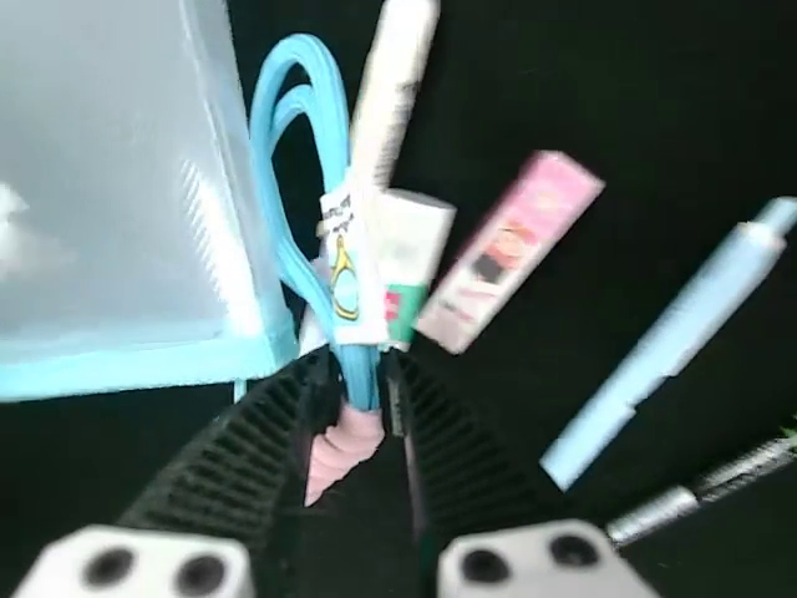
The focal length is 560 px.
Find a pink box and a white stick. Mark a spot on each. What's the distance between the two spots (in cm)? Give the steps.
Pink box: pixel (511, 249), depth: about 15.4 cm
White stick: pixel (395, 75), depth: about 15.2 cm
Difference across the image: about 5.6 cm
Depth difference = 15.4 - 15.2 = 0.2 cm
Distance = sqrt(difference across the image^2 + depth difference^2) = sqrt(5.6^2 + 0.2^2) = 5.6 cm
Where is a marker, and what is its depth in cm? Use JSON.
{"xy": [697, 491], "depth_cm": 18.9}
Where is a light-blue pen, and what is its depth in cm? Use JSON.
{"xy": [673, 350], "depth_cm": 17.4}
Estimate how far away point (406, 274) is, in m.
0.157
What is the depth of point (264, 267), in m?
0.159
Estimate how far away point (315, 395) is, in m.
0.117
